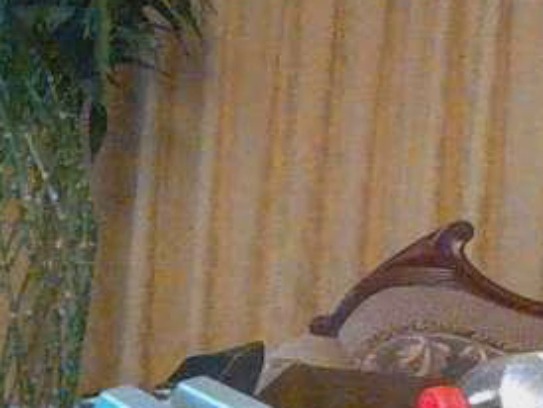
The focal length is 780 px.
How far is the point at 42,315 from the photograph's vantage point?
6.692 feet

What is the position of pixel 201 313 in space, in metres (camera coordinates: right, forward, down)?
(-0.209, 2.537, 0.343)

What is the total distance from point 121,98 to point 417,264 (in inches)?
47.34

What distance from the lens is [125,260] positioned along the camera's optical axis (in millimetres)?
2612

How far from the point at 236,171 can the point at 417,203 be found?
1.933ft

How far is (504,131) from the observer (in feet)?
7.569

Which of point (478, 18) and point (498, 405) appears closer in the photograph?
point (498, 405)

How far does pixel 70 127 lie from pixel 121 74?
0.639m

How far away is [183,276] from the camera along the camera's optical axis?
8.451ft

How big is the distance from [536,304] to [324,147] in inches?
36.56

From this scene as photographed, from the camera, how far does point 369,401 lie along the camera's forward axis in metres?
0.617

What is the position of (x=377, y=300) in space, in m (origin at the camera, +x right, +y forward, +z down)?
(0.256, 1.862, 0.229)

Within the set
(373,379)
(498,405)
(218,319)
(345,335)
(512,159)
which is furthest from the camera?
(218,319)

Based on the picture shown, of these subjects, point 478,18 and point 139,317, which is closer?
point 478,18

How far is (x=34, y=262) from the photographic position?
2.005 metres

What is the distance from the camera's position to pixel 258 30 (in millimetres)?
2517

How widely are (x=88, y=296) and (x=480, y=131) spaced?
3.898 ft

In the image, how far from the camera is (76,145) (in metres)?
2.009

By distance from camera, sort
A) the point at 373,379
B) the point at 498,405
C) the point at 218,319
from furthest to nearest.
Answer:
the point at 218,319, the point at 373,379, the point at 498,405

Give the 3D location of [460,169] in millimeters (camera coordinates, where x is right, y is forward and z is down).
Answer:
(581, 2343, -107)

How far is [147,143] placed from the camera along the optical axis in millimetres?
2594

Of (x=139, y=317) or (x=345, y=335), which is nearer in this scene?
(x=345, y=335)

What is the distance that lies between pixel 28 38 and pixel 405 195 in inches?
44.61
